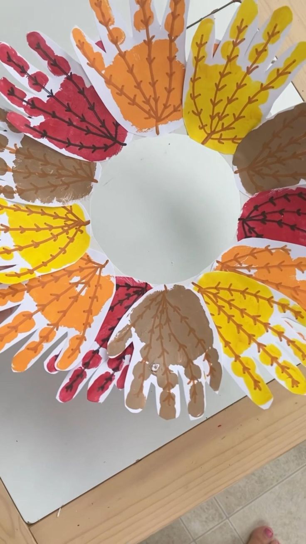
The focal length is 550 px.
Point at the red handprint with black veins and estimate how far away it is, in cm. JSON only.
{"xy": [99, 352], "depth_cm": 54.8}
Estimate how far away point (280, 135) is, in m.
0.545
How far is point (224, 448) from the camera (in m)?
0.706
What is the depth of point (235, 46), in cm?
52.1
